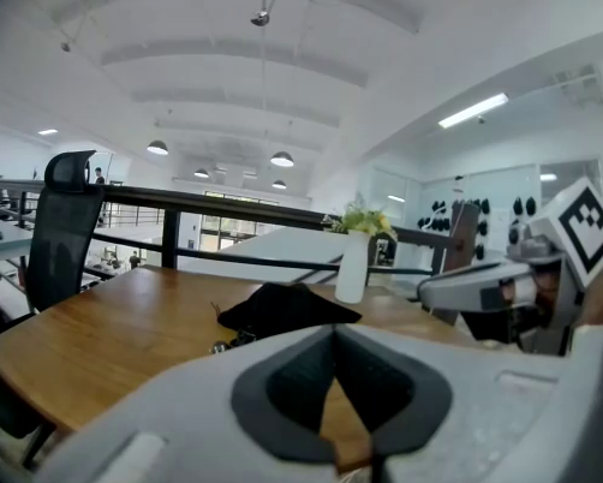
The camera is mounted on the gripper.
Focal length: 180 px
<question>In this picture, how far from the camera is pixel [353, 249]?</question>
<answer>59.7 centimetres</answer>
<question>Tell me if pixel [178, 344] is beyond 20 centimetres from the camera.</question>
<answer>Yes</answer>
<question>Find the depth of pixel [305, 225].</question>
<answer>82.4 centimetres</answer>
